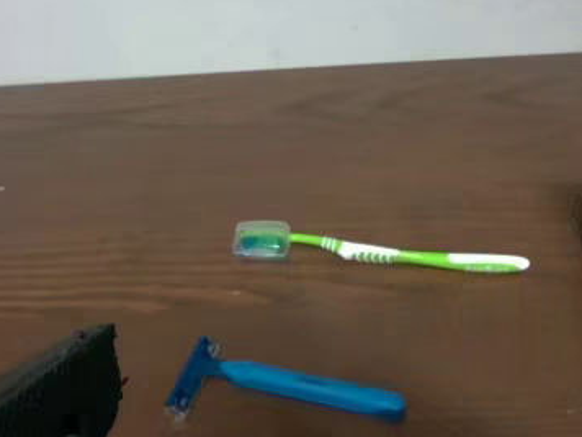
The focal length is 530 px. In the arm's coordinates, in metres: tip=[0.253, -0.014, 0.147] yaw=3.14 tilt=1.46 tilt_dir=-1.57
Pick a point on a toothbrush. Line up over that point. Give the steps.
Toothbrush: at (265, 238)
Going straight down, the gripper lands: below the image
Gap right in the image ≈ -0.063 m
Gap up in the image ≈ 0.204 m
Image right, in the arm's axes = (cos(yaw), sin(yaw)) = (cos(3.14), sin(3.14)) = (-1.000, 0.002)
Image up, in the arm's axes = (-sin(yaw), cos(yaw)) = (-0.002, -1.000)
Move = gap right × image right + gap up × image up = -0.063 × (-1.000, 0.002) + 0.204 × (-0.002, -1.000) = (0.063, -0.204) m
Target = tip + move = (0.253, -0.014) + (0.063, -0.204) = (0.316, -0.218) m
Length of the move = √(0.063² + (-0.204)²) = 0.214 m
Lined up to begin with (within 0.02 m)? 0.214 ≥ 0.02, so no
